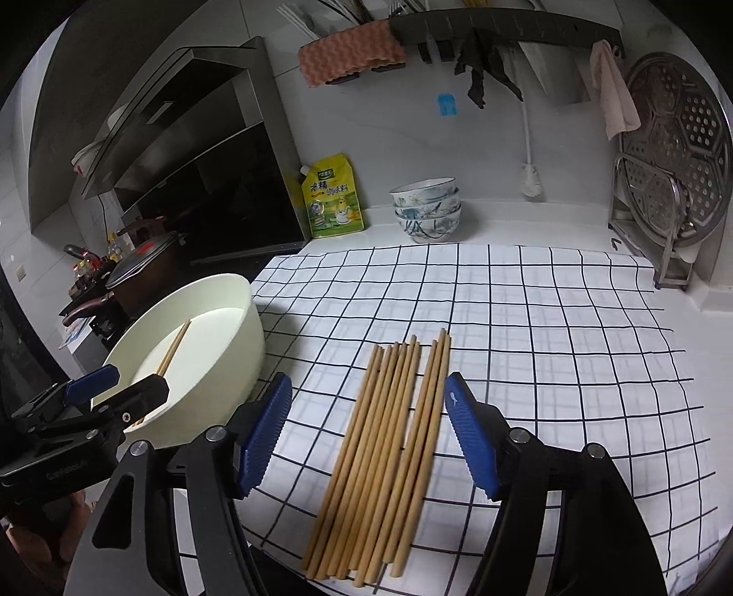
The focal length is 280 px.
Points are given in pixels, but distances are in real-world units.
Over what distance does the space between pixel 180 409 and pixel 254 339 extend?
11.8 cm

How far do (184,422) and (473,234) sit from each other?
51.4 centimetres

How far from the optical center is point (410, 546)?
0.478 ft

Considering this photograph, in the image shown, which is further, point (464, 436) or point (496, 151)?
point (496, 151)

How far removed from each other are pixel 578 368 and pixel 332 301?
0.33m

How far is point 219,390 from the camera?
0.24 metres

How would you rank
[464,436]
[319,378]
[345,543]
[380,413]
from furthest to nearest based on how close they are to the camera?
[319,378], [380,413], [345,543], [464,436]

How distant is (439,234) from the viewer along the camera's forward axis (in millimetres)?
442

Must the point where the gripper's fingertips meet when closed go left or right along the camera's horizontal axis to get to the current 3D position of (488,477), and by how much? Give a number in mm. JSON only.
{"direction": "right", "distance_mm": 33}

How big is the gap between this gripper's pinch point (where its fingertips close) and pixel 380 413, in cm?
12.4

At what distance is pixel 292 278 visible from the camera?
1.596 feet

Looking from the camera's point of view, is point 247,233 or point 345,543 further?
point 247,233

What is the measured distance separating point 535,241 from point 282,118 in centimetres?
56.7

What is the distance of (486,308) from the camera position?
31.7cm

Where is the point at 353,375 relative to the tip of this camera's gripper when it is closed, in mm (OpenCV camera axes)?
(-16, 29, 160)

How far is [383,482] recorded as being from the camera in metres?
0.19

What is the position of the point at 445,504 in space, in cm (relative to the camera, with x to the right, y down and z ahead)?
(5.7, 14.1, 16.6)

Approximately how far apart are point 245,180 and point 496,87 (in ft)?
1.81

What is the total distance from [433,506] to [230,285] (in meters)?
0.38

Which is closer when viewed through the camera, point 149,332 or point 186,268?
point 149,332

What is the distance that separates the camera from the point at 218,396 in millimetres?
236

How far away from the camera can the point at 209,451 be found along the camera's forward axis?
0.06 meters

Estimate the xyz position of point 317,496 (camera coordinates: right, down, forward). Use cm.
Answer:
(-4.1, 14.9, 19.1)

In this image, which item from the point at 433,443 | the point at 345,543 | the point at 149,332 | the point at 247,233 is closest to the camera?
the point at 345,543

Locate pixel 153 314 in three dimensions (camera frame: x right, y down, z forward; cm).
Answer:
(-36.8, 0.3, 38.1)

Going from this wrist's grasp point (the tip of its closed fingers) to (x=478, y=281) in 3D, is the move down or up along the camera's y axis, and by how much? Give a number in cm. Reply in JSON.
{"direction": "up", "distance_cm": 7.8}

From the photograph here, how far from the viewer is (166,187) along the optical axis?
0.61 meters
